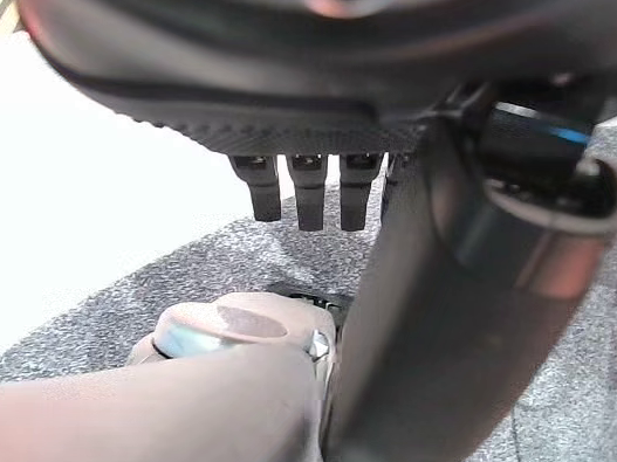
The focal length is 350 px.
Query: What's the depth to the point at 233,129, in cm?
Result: 7.3 cm
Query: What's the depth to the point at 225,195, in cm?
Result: 52.5 cm
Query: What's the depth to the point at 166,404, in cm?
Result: 10.6 cm
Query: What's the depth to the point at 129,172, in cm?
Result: 53.0 cm
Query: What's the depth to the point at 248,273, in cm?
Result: 50.8 cm
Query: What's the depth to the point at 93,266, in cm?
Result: 50.6 cm
